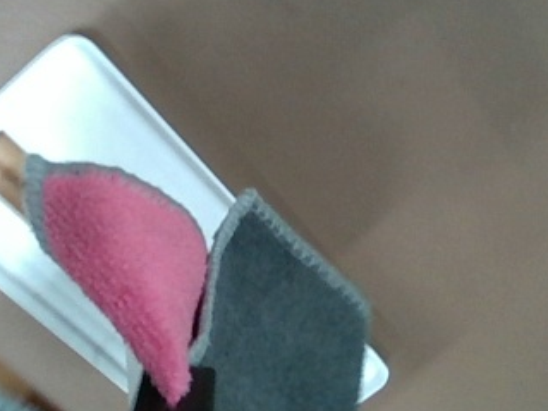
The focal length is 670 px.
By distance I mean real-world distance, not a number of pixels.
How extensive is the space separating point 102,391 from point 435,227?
188 millimetres

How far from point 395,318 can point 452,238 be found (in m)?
0.052

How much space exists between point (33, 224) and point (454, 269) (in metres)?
0.255

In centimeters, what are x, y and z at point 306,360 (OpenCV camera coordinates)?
(1.1, 5.3, 23.2)

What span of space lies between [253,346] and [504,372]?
9.03 inches

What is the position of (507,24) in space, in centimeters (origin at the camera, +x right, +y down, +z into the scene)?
(10.5, -8.1, 30.5)

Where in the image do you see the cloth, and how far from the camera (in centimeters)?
(136,272), 14.8 centimeters

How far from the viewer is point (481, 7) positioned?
0.980 feet

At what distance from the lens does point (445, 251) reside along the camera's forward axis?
0.349m

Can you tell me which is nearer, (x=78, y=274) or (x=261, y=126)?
(x=78, y=274)

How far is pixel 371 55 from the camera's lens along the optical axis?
297 mm

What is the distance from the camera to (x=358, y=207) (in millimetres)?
326

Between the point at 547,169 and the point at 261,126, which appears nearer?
the point at 261,126

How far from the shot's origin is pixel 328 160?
0.313m

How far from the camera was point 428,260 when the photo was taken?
349 millimetres

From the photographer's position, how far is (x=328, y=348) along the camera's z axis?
0.245m

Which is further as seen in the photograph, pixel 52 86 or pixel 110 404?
pixel 110 404

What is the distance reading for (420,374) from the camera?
1.243 ft
